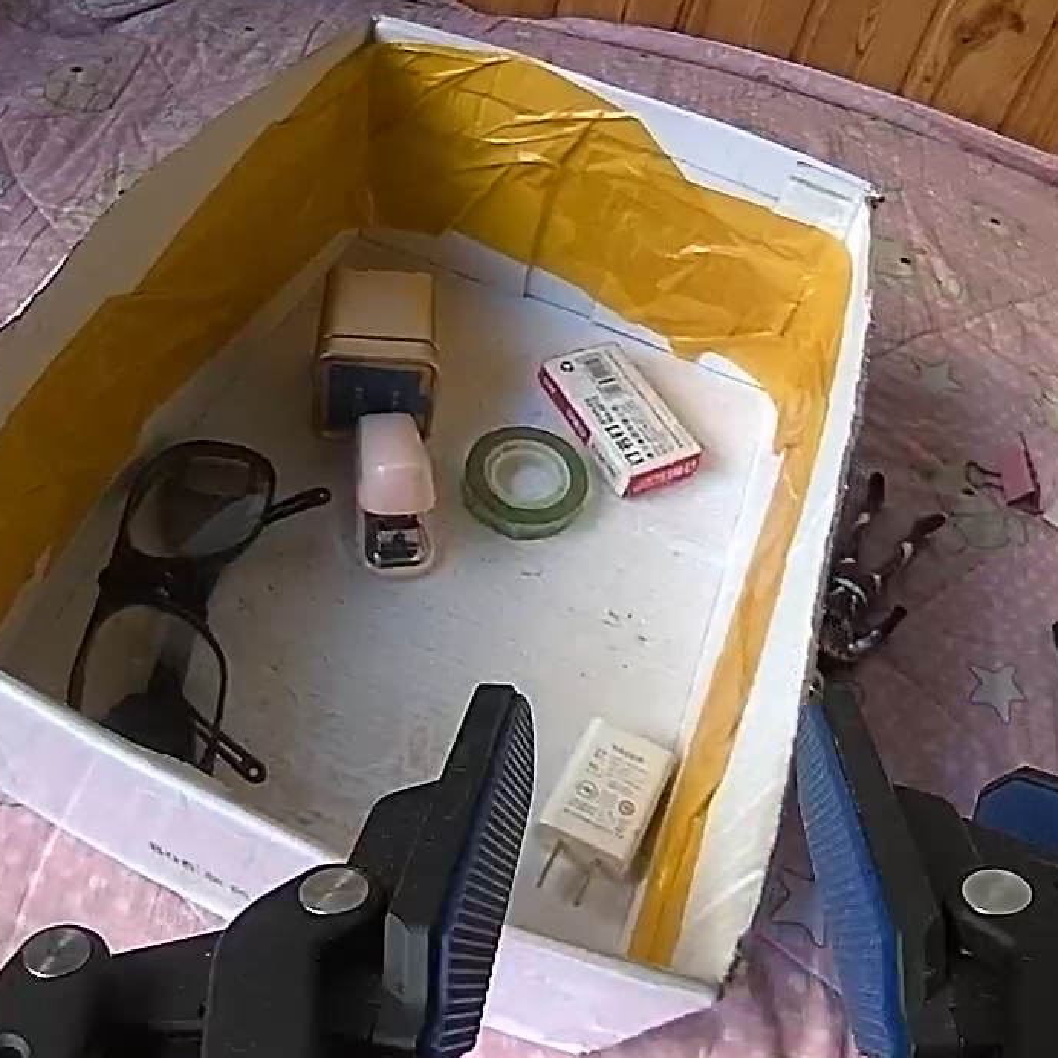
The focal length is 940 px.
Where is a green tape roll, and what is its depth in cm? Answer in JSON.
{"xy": [525, 482], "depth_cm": 36.4}
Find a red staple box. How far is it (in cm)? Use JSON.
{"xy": [619, 419], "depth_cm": 38.5}
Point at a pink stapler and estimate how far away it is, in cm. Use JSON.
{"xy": [396, 486], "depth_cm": 30.4}
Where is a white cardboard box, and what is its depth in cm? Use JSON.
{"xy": [81, 756], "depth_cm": 15.7}
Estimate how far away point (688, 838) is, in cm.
23.8
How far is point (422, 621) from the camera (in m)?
0.32
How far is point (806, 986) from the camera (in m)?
0.27
